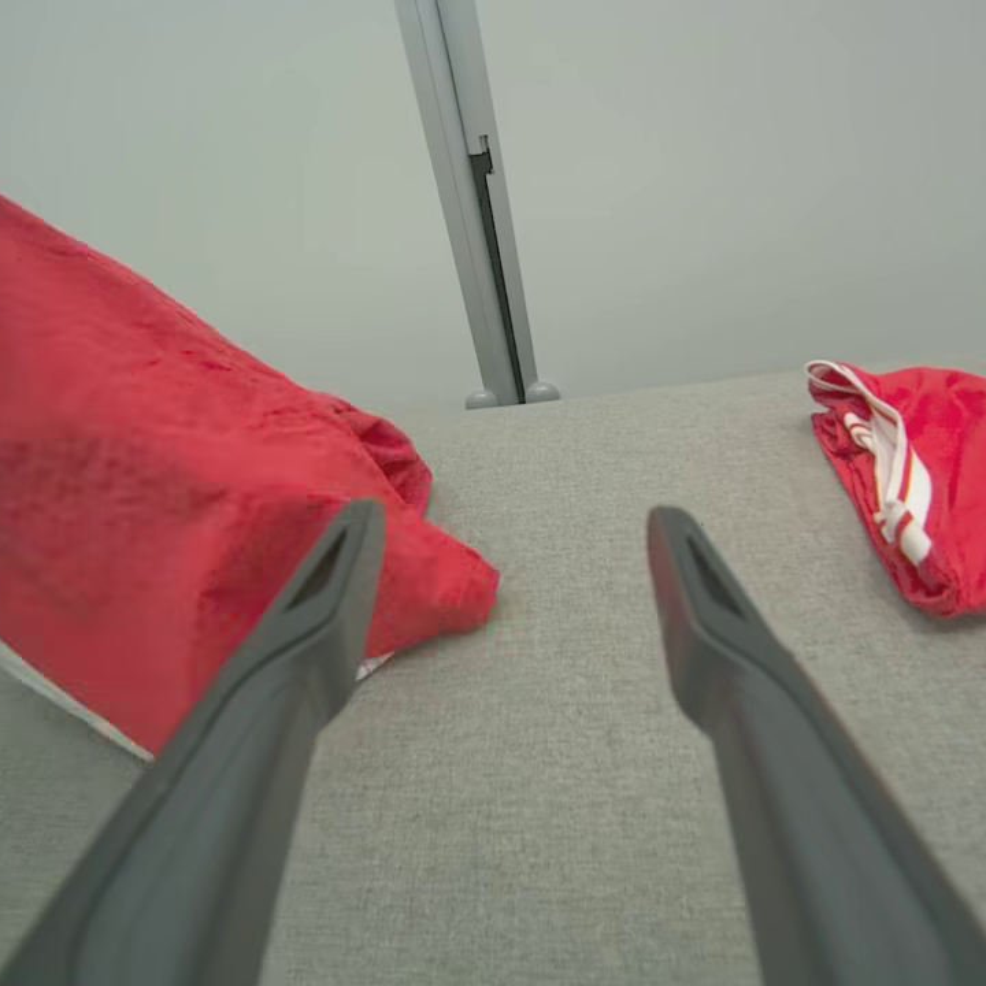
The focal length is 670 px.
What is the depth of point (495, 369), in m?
0.767
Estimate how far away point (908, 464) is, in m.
0.275
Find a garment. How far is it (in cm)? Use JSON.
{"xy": [102, 464], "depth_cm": 20.7}
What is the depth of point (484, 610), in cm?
27.8
